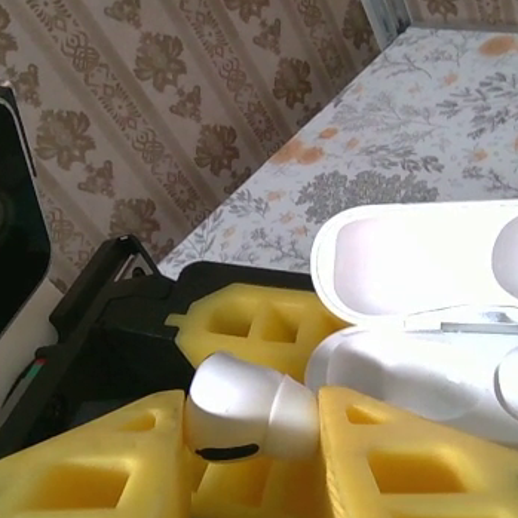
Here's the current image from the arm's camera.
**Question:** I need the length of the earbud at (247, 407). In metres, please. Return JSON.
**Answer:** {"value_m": 0.019}

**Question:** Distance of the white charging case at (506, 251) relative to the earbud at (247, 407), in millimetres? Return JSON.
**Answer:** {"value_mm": 49}

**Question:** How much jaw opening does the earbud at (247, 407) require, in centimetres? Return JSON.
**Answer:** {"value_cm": 1.3}

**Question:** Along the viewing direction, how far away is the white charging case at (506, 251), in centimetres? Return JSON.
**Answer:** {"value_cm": 9.4}

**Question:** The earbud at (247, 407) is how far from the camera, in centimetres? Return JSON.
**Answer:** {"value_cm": 8.2}

